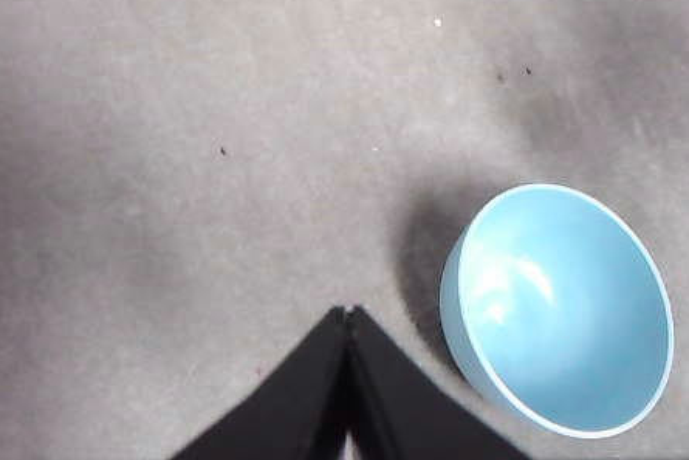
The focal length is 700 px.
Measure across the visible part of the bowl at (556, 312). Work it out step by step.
Physical span ≈ 12.0 cm
Edges: (450, 252), (669, 364)
Span in the image = √((669 − 450)² + (364 − 252)²) = 246 px
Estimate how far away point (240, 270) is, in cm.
34.1
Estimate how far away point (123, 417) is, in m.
0.30
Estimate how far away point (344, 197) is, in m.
0.38
